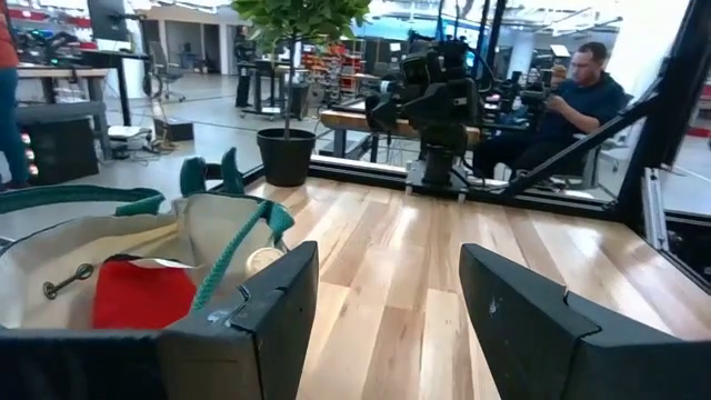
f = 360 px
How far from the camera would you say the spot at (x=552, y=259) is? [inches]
20.9 in, roughly.
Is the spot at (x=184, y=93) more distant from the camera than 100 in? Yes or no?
Yes.
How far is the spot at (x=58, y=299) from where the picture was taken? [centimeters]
It's about 19.6 cm away.
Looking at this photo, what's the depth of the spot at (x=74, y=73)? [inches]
Maybe 121.3 in.
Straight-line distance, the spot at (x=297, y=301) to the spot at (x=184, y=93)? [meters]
About 5.914 m, straight-line.
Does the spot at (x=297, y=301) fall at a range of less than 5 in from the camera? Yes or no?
Yes.
